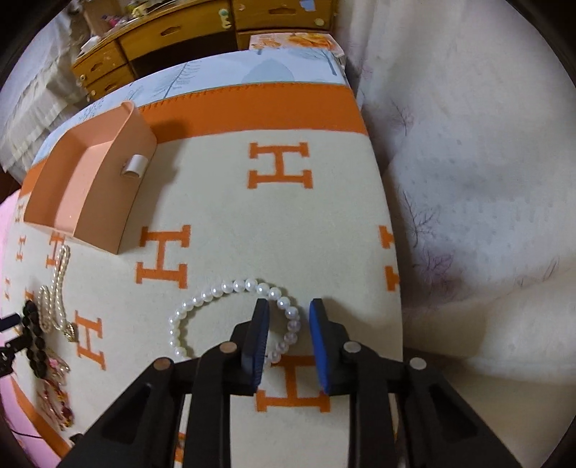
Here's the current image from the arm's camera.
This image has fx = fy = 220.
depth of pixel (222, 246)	0.14 m
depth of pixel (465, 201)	0.17 m
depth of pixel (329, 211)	0.14 m
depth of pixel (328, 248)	0.14 m
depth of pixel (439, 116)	0.14 m
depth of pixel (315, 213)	0.14 m
